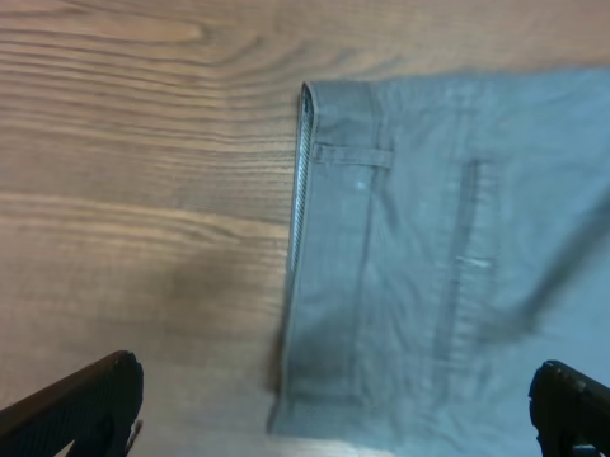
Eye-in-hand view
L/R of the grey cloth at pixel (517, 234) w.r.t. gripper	Right.
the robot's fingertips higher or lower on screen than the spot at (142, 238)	Lower.
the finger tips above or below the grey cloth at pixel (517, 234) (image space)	Below.
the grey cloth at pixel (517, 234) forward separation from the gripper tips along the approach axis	0.167 metres.
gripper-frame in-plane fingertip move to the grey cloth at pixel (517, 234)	0.116 metres right / 0.048 metres down.
